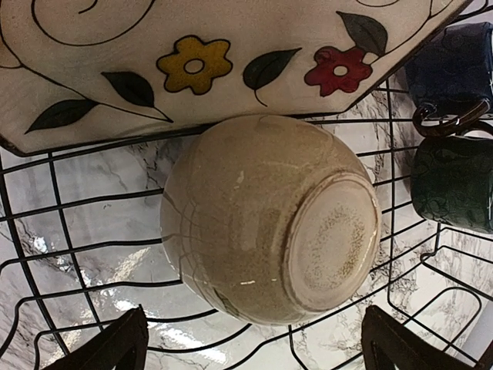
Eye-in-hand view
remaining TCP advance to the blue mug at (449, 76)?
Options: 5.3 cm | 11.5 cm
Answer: 11.5 cm
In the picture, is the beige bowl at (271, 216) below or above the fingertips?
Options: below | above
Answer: above
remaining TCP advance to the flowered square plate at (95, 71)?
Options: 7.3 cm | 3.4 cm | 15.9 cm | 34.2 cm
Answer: 3.4 cm
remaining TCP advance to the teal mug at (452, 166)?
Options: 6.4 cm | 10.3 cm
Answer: 10.3 cm
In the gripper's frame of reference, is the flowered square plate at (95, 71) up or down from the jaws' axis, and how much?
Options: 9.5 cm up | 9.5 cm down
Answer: 9.5 cm up
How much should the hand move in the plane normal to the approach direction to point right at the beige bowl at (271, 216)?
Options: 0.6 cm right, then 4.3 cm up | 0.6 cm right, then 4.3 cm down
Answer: 0.6 cm right, then 4.3 cm up
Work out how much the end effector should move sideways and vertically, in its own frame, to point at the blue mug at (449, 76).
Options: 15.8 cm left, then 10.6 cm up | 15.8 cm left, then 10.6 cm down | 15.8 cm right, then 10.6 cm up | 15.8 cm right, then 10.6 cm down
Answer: 15.8 cm right, then 10.6 cm up
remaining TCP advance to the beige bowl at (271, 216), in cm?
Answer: 1.3 cm.
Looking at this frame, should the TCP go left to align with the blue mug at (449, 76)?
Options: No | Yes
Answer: No
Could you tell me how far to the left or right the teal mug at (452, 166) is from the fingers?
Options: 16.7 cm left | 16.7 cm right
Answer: 16.7 cm right
